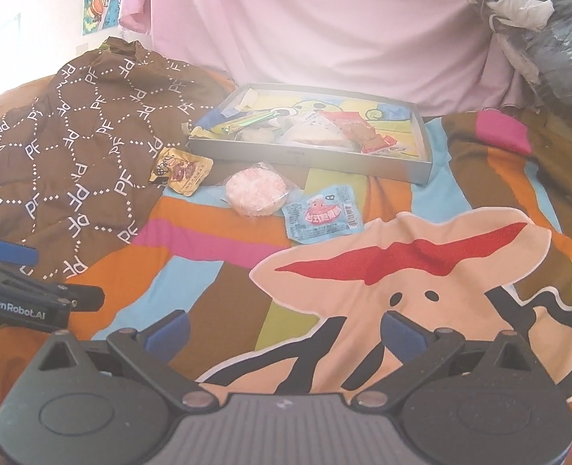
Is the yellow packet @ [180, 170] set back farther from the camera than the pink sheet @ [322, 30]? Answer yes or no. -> No
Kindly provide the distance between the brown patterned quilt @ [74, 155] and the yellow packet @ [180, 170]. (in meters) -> 0.184 m
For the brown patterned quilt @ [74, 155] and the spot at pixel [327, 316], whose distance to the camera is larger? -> The brown patterned quilt @ [74, 155]
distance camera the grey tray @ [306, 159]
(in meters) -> 0.394 m
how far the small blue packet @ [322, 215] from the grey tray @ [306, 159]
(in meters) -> 0.090 m
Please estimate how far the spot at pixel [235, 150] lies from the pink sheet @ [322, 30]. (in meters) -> 0.346 m
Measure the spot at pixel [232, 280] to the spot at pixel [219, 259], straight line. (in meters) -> 0.035 m
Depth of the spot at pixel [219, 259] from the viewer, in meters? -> 0.320 m
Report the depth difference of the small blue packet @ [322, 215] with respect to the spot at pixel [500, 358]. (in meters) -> 0.286 m
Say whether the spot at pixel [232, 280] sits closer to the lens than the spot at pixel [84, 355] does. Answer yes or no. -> No
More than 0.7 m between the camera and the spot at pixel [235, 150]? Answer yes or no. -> No
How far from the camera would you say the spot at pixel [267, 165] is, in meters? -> 0.390 m
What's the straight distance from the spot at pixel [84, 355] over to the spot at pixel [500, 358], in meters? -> 0.118 m
